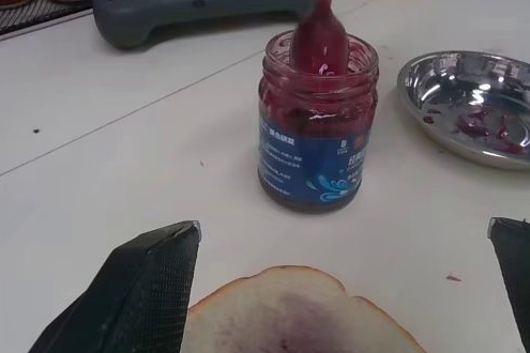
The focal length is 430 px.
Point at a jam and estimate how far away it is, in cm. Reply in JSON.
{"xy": [314, 98], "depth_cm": 18.1}
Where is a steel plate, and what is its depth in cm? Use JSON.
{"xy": [503, 107], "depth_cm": 32.6}
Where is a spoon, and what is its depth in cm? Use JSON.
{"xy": [318, 25], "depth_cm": 17.4}
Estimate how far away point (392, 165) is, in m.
0.271
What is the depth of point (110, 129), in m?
0.275
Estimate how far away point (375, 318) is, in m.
0.177
